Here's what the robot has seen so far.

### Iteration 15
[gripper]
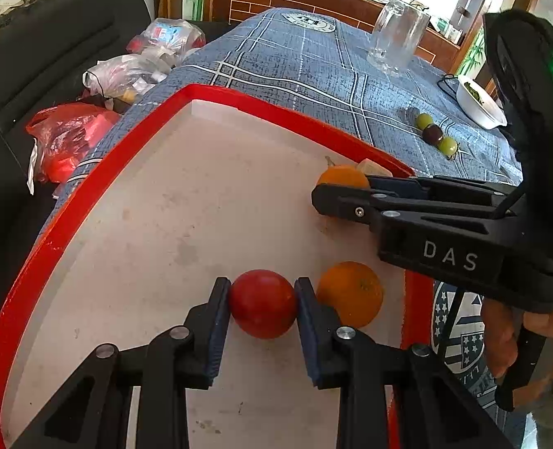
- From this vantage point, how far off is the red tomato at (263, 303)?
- Approx. 9.9 centimetres
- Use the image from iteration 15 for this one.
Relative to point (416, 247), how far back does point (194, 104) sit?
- Approx. 10.7 centimetres
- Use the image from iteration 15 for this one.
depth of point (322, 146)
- Approx. 19.1 centimetres

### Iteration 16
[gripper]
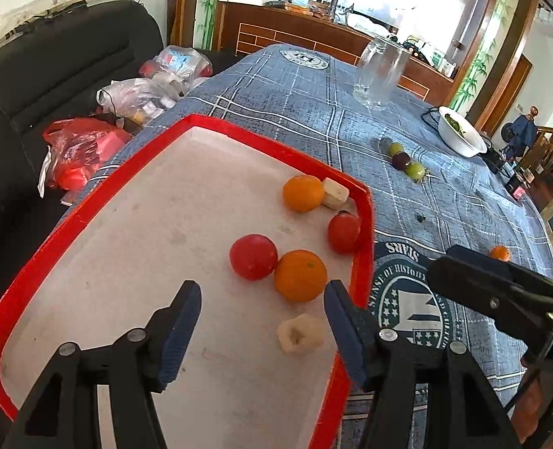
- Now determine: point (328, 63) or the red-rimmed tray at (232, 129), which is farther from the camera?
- Point (328, 63)
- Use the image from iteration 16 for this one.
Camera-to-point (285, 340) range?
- Approx. 13.9 centimetres
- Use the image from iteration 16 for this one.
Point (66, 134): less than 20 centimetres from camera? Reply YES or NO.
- NO
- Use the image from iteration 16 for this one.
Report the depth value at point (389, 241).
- Approx. 23.5 centimetres
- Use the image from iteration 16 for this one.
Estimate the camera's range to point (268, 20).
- Approx. 88.8 centimetres
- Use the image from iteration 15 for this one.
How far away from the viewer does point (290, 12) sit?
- Approx. 44.4 centimetres
